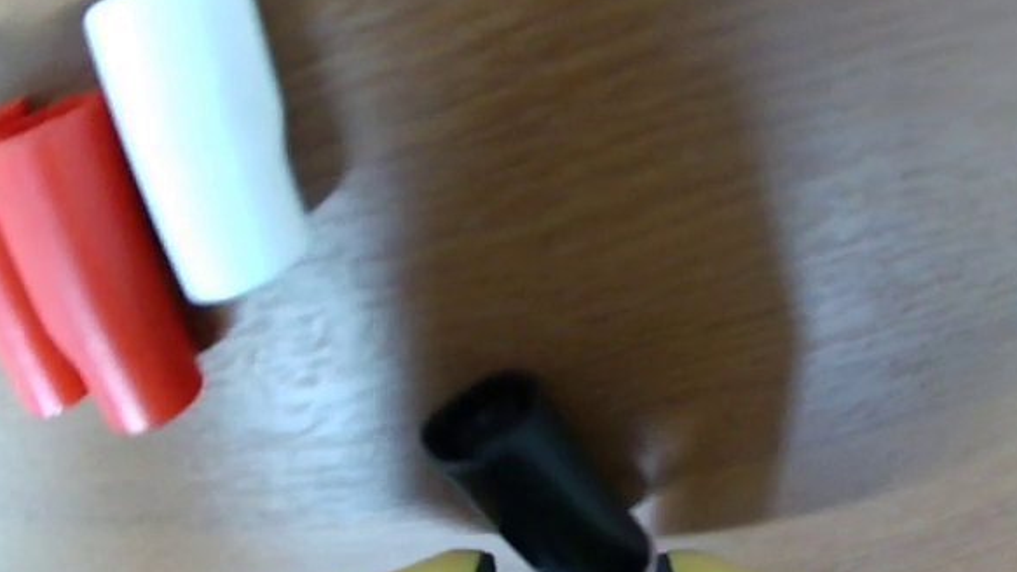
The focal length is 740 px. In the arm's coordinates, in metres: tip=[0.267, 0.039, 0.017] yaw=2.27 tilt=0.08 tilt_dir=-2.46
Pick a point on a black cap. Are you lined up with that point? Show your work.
Black cap: pixel (501, 440)
Where the gripper would land: (608, 567)
Gap right in the image ≈ -0.013 m
Gap up in the image ≈ 0.024 m
Image right, in the arm's axes = (cos(yaw), sin(yaw)) = (cos(2.27), sin(2.27)) = (-0.644, 0.765)
Image up, in the arm's axes = (-sin(yaw), cos(yaw)) = (-0.765, -0.644)
Move = gap right * image right + gap up * image up = -0.013 * (-0.644, 0.765) + 0.024 * (-0.765, -0.644) = (-0.010, -0.025) m
Target = tip + move = (0.267, 0.039) + (-0.010, -0.025) = (0.257, 0.014) m
Length of the move = sqrt((-0.010)^2 + (-0.025)^2) = 0.027 m
Lined up (within 0.02 m)? 0.027 >= 0.02, so no
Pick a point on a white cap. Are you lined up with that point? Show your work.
White cap: pixel (182, 54)
Where the gripper would land: (608, 567)
Gap right in the image ≈ -0.039 m
Gap up in the image ≈ 0.070 m
Image right, in the arm's axes = (cos(yaw), sin(yaw)) = (cos(2.27), sin(2.27)) = (-0.644, 0.765)
Image up, in the arm's axes = (-sin(yaw), cos(yaw)) = (-0.765, -0.644)
Move = gap right * image right + gap up * image up = -0.039 * (-0.644, 0.765) + 0.070 * (-0.765, -0.644) = (-0.028, -0.075) m
Target = tip + move = (0.267, 0.039) + (-0.028, -0.075) = (0.239, -0.036) m
Length of the move = sqrt((-0.028)^2 + (-0.075)^2) = 0.080 m
Lined up (within 0.02 m)? 0.080 >= 0.02, so no
